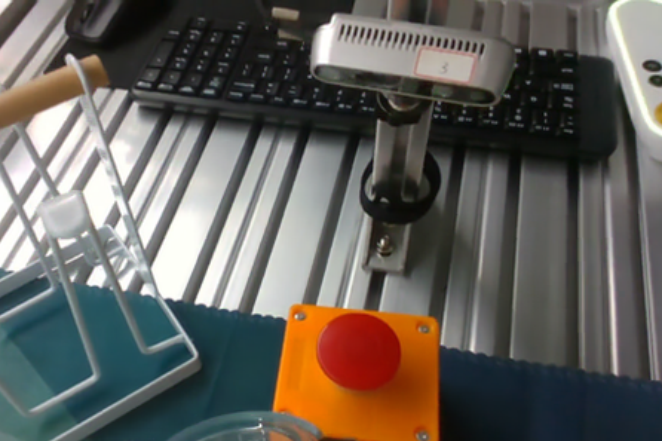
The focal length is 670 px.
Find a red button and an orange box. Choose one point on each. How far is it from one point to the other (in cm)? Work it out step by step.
Red button: pixel (358, 343), depth ≈ 31.8 cm
Orange box: pixel (358, 373), depth ≈ 31.0 cm
Difference across the image ≈ 1.3 cm
Depth difference = 31.8 − 31.0 = 0.8 cm
Distance = √(difference across the image² + depth difference²) = √(1.3² + 0.8²) = 1.5 cm
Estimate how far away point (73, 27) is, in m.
0.622
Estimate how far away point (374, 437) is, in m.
0.313
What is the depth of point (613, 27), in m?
0.546
